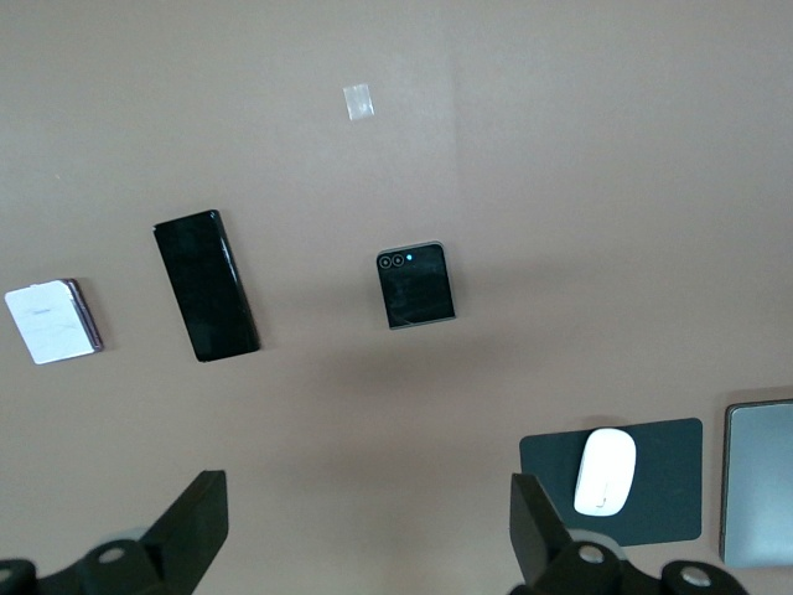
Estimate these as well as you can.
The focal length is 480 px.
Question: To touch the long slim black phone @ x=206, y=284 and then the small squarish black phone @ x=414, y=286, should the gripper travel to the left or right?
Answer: right

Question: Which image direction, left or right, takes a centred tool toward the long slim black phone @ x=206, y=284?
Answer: left

